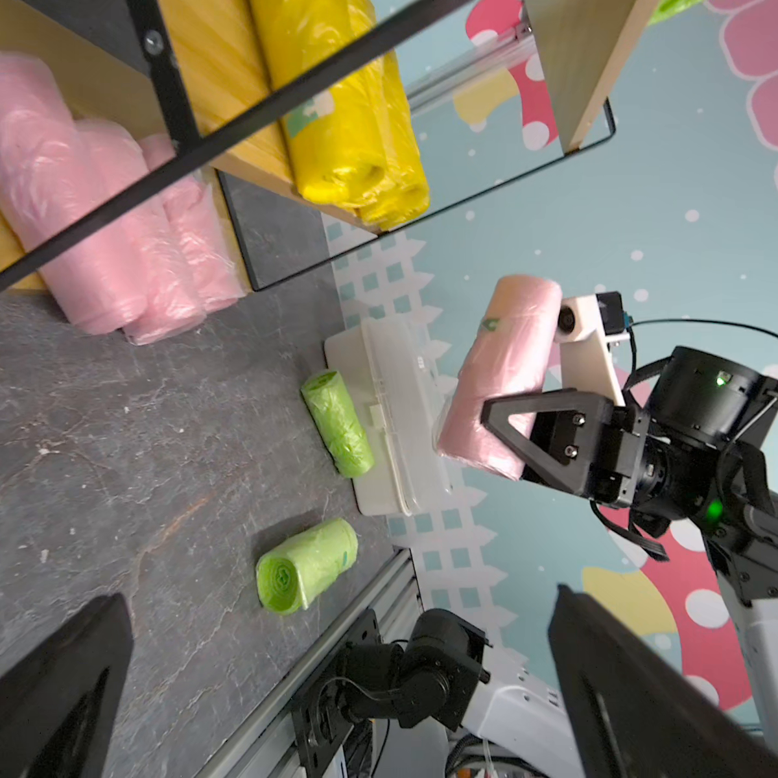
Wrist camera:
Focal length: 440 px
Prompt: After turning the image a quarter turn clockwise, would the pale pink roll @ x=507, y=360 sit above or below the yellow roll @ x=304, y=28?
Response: Below

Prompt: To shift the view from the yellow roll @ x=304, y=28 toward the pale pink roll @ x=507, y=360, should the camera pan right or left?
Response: Right

